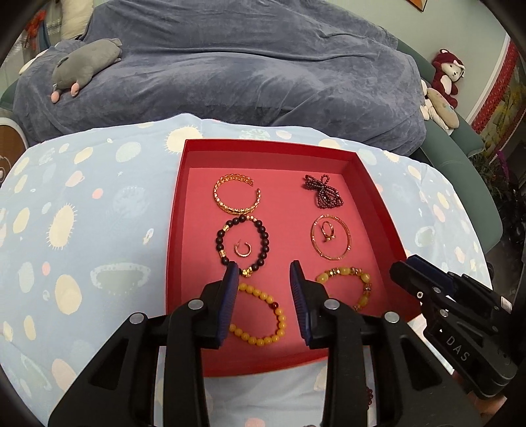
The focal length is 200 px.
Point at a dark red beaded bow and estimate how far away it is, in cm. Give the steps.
Location: (324, 191)
Endpoints: (312, 176), (332, 208)
Apparent size = sqrt((332 - 312)^2 + (208 - 176)^2) = 38 px
Actual size ≈ 5.2 cm
Depth = focal length * actual size / apparent size = 200 * 5.2 / 38 = 27.4 cm
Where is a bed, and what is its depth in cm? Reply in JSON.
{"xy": [230, 66], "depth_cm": 63.4}
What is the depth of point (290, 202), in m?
0.257
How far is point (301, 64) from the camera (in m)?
0.833
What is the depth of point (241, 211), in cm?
22.6
